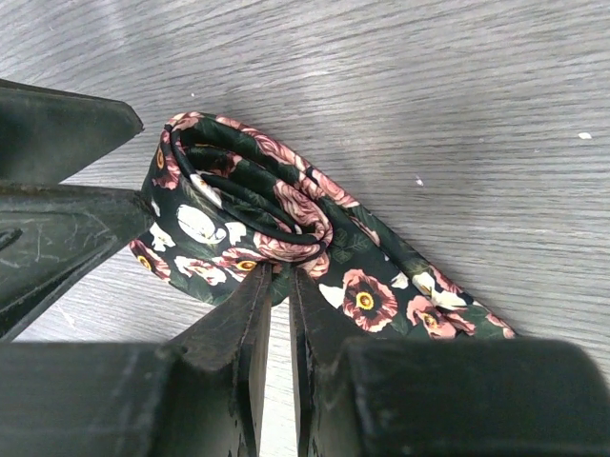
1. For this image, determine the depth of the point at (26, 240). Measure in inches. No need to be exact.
Its depth is about 4 in.
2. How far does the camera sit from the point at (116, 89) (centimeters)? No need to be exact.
Looks like 19 cm.
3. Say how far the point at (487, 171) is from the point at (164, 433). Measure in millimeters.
Around 115 mm.
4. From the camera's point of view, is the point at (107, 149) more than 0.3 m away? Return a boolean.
False
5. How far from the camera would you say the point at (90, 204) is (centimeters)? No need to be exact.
Close to 11 cm.
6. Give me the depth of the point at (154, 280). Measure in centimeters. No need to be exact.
24 cm from the camera.
